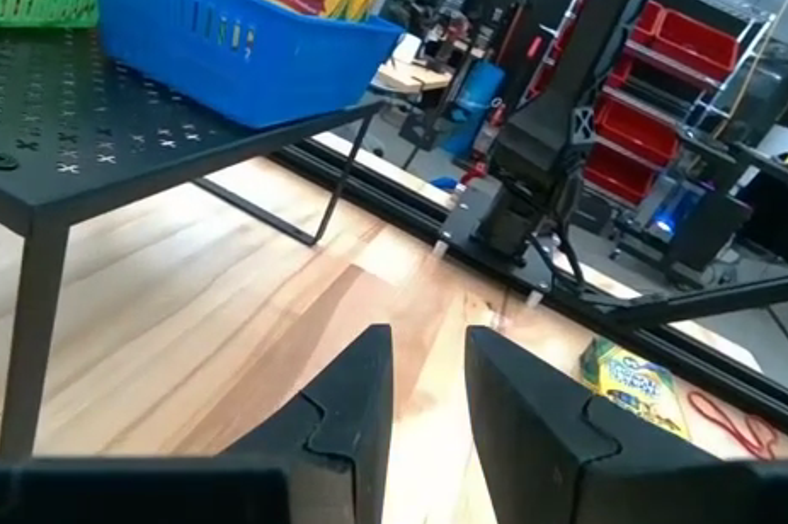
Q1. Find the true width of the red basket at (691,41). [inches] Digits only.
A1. 10.5

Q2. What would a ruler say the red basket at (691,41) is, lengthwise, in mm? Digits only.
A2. 505

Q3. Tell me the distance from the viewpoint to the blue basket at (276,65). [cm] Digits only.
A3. 23.5

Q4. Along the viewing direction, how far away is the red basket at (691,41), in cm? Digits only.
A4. 354.4

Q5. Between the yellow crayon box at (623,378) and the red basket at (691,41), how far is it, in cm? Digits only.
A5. 389.4

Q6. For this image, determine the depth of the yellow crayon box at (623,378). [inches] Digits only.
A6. 17.7

